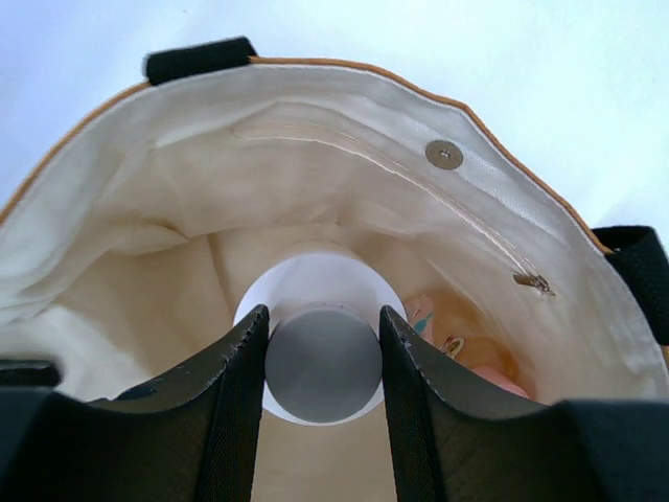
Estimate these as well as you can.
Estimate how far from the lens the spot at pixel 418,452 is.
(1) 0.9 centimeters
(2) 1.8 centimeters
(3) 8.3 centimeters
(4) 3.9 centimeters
(3) 8.3 centimeters

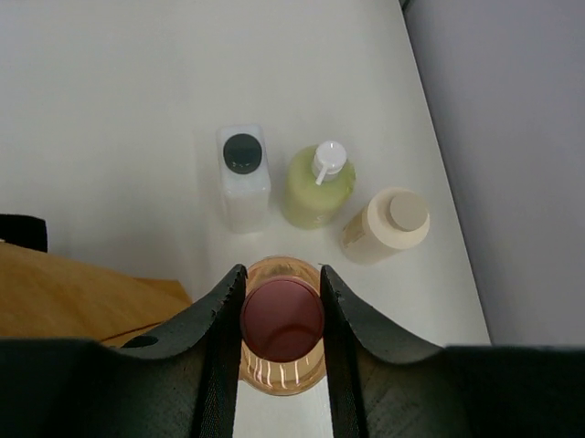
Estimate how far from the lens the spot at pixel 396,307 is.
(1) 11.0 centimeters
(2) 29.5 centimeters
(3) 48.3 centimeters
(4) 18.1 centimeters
(3) 48.3 centimeters

